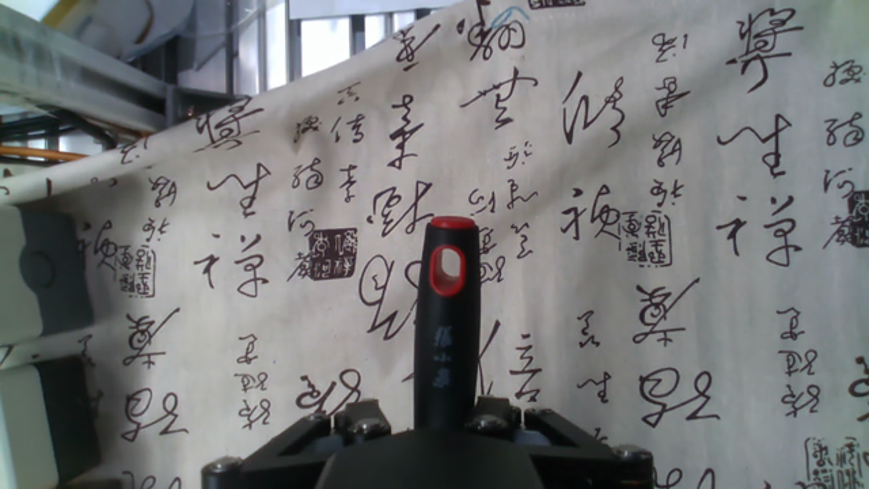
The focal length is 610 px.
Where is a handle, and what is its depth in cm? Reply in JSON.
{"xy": [448, 306], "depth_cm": 23.3}
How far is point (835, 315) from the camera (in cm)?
33.5
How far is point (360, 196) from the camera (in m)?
0.369
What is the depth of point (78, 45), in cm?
27.6
